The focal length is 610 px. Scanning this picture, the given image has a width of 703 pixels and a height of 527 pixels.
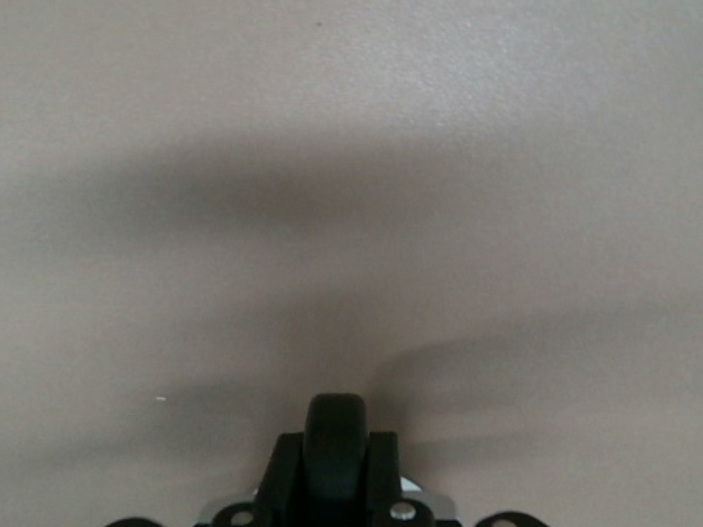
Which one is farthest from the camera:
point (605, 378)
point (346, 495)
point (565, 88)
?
point (605, 378)

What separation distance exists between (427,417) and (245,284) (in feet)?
0.247

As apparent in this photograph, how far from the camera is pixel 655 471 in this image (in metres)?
0.203

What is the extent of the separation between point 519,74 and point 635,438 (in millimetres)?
127

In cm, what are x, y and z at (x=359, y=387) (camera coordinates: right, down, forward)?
(0.3, 4.1, 20.3)

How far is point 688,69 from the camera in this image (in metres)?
0.173

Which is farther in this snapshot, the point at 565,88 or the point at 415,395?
the point at 415,395

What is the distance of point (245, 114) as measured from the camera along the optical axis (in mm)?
185

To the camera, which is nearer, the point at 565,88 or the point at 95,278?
the point at 565,88

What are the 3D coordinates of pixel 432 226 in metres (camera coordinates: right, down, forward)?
(0.026, -0.012, 0.189)

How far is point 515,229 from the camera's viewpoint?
187 mm

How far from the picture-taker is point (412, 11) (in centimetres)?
17.4

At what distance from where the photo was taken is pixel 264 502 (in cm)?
12.6

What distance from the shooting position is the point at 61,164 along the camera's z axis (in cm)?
19.2

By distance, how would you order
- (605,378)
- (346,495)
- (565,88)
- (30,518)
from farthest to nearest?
(30,518)
(605,378)
(565,88)
(346,495)

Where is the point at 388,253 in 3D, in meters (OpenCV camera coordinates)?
(0.012, -0.003, 0.192)

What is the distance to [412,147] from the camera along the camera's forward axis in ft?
0.602

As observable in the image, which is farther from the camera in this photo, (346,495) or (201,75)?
(201,75)

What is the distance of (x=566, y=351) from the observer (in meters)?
0.195

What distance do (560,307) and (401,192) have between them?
6.3 cm

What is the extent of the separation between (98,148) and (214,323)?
2.60 inches

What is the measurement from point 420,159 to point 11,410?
164mm
